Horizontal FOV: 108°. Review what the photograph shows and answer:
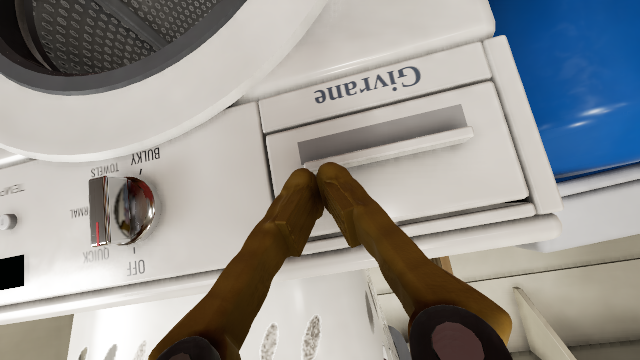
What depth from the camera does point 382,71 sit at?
19.6 centimetres

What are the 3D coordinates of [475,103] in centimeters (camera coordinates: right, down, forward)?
(11.7, -5.8, 17.8)

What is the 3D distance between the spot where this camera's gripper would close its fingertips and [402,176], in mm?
77

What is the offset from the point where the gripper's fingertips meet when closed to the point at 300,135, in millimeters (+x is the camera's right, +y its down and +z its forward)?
(-17, -41, 62)

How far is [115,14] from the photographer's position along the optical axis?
488mm

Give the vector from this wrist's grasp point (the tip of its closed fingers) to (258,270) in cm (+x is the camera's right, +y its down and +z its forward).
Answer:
(-2.3, 3.0, -4.9)

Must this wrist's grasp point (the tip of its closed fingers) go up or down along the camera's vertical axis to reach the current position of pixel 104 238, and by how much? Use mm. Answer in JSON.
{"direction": "down", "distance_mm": 42}

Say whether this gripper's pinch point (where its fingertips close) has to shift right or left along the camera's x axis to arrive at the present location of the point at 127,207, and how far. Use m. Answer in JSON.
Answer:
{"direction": "left", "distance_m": 0.167}

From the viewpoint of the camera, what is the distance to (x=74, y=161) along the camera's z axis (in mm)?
233

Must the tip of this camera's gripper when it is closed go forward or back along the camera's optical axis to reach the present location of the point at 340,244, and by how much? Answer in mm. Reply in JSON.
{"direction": "forward", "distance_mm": 49}

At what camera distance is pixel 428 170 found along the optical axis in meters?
0.178

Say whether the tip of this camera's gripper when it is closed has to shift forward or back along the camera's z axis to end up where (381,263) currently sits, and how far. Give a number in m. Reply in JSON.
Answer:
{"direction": "back", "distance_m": 0.056}

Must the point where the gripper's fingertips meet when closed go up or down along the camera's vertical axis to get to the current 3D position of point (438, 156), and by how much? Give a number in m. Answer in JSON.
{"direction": "up", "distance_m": 0.021}

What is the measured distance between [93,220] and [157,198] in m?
0.045

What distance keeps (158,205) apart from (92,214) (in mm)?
44

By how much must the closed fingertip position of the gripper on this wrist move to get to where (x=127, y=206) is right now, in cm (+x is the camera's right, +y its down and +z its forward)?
(-16.7, 2.0, 6.9)

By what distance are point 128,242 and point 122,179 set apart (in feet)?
0.181

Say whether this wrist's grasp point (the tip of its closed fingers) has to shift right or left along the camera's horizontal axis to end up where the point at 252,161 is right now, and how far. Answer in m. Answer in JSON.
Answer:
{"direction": "left", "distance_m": 0.059}

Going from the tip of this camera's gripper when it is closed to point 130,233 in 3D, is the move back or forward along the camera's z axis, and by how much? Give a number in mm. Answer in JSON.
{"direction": "forward", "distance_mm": 67}

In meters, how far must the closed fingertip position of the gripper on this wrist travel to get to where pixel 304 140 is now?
0.072
